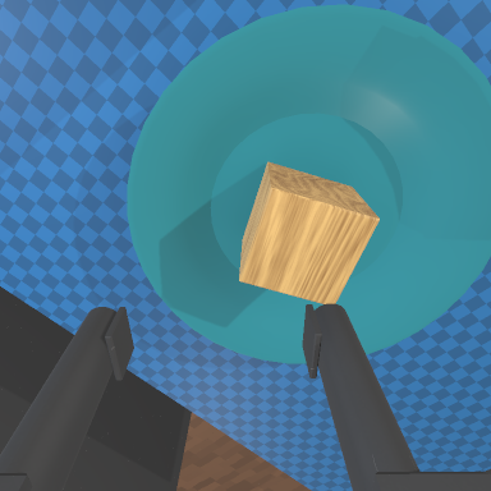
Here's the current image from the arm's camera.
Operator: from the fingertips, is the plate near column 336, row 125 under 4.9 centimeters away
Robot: No.
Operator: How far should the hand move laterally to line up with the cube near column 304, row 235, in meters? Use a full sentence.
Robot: Laterally, the cube near column 304, row 235 lies away from the gripper tips by 0.035 meters to the right.
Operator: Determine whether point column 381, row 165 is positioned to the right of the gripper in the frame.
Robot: Yes.
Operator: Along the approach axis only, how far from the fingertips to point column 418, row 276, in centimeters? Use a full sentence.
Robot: Only counting the approach direction, point column 418, row 276 is forward of the fingertip plane by 5.1 centimeters.
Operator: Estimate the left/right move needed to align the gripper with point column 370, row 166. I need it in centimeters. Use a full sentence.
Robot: To be in line with point column 370, row 166, the fingertips should slide 7.2 centimeters to the right.
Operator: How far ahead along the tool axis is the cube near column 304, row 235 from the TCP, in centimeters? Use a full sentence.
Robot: Along the gripper's pointing direction, the cube near column 304, row 235 lies ahead of the fingertips by 2.1 centimeters.
